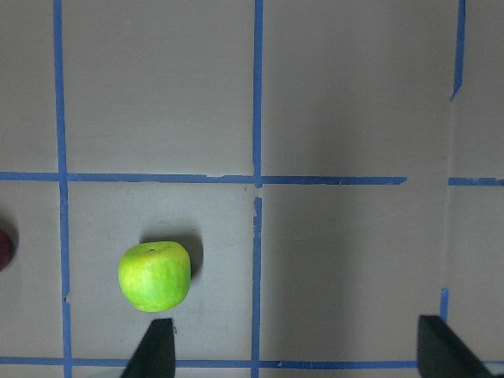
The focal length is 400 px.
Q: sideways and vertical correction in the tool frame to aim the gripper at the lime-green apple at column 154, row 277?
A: It's 132 mm left and 77 mm down.
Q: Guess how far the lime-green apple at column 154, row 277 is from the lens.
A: Close to 434 mm.
